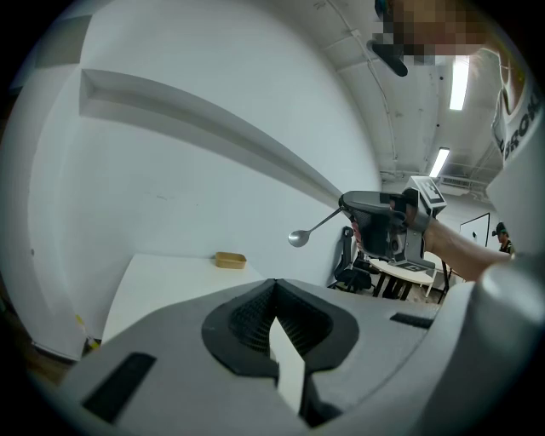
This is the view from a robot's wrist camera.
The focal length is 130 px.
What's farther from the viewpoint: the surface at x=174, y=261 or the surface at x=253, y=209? the surface at x=253, y=209
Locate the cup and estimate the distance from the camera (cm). cup not found
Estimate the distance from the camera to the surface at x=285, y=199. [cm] 100.7 cm
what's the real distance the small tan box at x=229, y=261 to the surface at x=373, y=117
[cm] 311.8 cm
